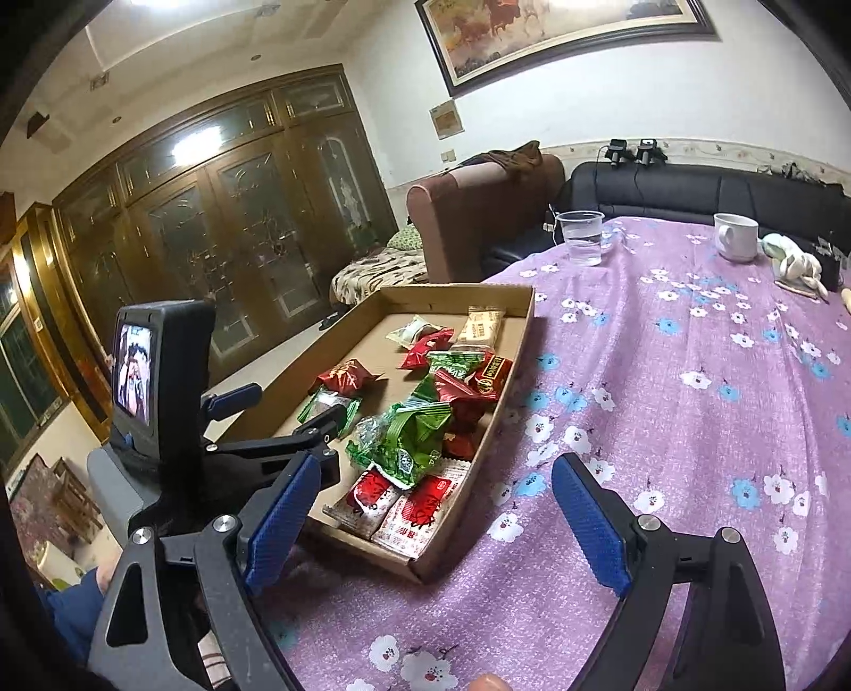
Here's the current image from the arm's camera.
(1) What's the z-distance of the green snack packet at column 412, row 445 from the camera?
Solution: About 7.5 inches
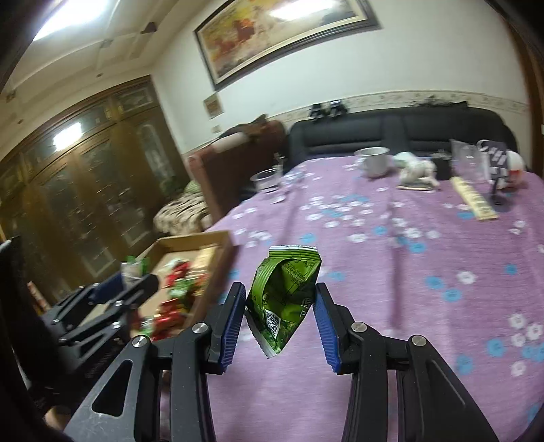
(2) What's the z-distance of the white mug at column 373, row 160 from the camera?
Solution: About 18.0 inches
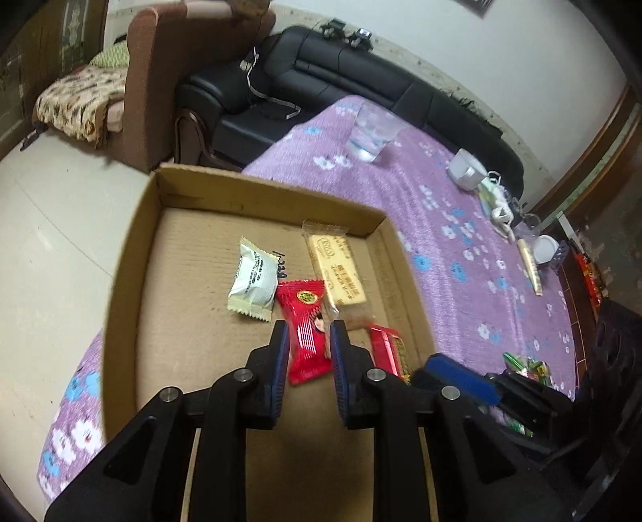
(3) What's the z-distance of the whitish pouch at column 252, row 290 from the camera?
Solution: About 5.5 inches
